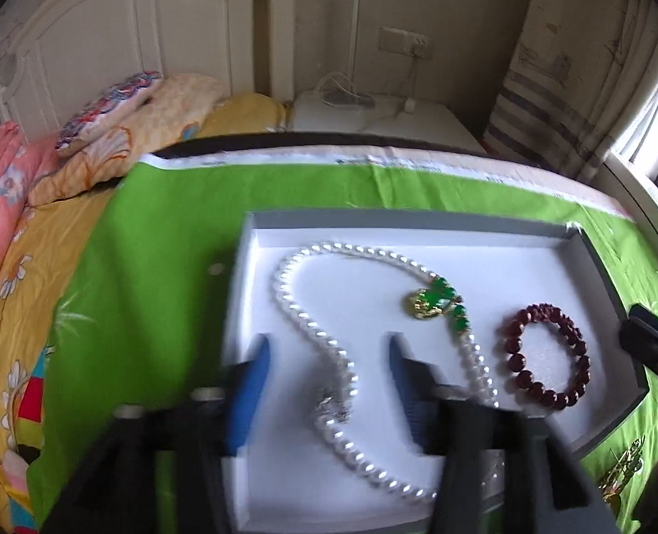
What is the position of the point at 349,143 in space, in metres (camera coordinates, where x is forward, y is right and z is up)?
(0.279, 0.022, 0.132)

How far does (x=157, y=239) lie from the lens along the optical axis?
0.180 m

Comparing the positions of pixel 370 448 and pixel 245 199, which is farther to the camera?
pixel 245 199

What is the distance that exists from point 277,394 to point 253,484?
0.048 m

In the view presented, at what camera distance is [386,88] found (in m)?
0.786

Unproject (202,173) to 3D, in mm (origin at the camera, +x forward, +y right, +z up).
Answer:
(237, -120, 89)

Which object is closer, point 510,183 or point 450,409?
point 450,409

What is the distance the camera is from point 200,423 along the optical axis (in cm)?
6.5

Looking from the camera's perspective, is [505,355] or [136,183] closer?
[505,355]

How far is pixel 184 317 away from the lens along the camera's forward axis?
0.148 m

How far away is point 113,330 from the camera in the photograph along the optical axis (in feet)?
0.448

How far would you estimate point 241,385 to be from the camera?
0.084m

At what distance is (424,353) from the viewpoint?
144 millimetres

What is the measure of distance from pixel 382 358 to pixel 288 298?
0.061 m

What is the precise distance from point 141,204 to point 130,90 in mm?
606

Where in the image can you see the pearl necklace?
[317, 332]

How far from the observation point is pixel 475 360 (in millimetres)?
138

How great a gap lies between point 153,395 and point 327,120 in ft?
2.288

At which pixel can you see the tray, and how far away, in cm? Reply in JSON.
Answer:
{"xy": [422, 220], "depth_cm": 17.7}
